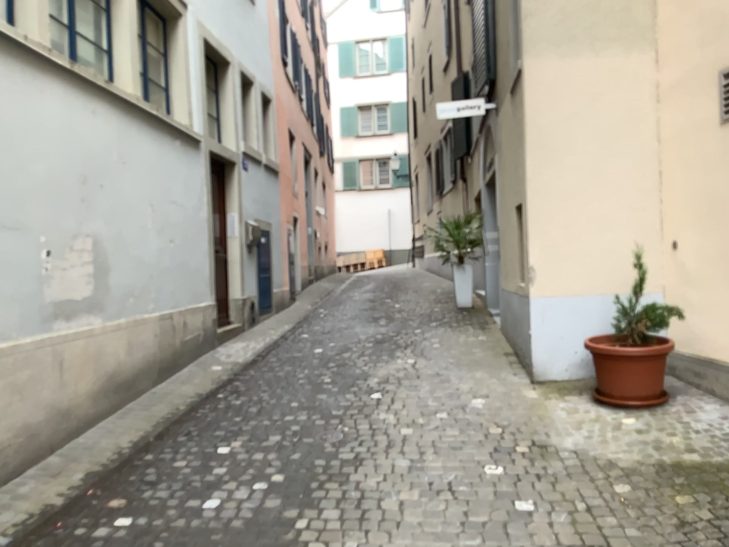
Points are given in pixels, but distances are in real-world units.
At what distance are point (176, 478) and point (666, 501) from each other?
2.56 meters

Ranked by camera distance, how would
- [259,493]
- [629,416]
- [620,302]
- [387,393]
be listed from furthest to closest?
[387,393]
[620,302]
[629,416]
[259,493]

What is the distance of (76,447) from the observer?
385 cm

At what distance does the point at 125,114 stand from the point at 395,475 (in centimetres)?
353

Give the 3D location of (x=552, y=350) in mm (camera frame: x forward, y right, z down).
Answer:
(4711, 1537, 607)

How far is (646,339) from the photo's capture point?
426 cm

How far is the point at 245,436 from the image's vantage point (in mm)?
3992

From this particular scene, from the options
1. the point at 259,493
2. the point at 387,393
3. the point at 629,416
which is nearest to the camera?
the point at 259,493

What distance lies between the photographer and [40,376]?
368 centimetres

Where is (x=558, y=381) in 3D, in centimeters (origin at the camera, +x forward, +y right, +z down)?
(478, 160, 87)

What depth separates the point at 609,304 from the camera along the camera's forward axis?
4730 mm

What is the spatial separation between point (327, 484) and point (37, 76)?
3092mm

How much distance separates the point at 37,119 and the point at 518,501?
3617 millimetres

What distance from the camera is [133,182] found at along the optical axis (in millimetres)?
4949

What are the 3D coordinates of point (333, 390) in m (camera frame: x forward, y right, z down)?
(4.98, -0.21, 0.98)

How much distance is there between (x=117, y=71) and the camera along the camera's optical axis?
4648 mm

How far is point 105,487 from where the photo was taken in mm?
3277

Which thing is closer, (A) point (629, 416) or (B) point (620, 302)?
(A) point (629, 416)

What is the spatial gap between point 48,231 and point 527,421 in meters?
3.38

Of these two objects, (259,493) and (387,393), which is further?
(387,393)

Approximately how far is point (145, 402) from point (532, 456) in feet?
9.94

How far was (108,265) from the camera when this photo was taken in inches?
177
